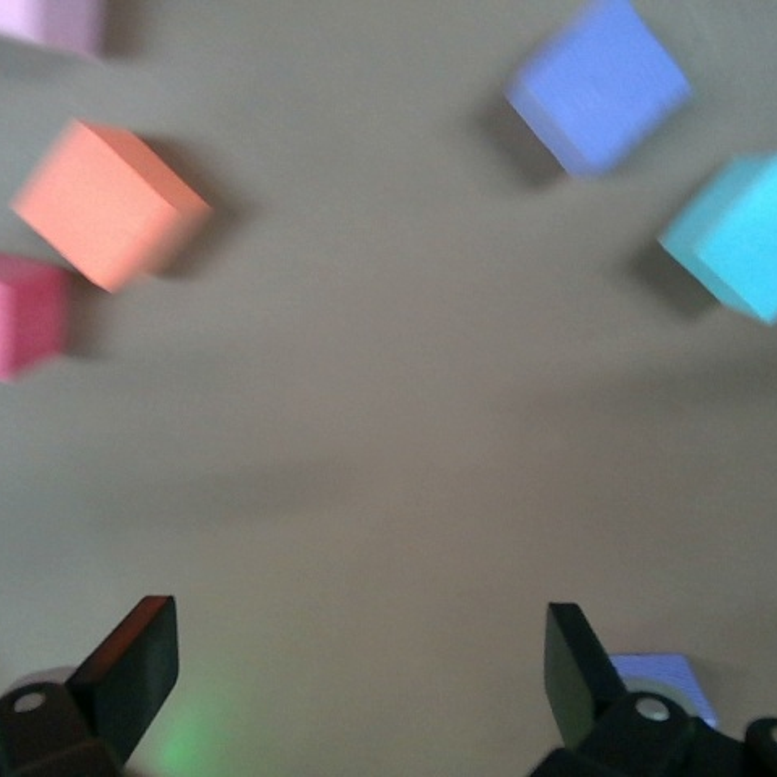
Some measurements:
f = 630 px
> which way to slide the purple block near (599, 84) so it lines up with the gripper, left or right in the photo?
left
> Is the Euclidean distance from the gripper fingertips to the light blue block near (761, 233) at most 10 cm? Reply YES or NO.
NO
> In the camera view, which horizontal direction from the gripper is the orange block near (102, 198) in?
left
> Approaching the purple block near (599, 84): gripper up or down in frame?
up
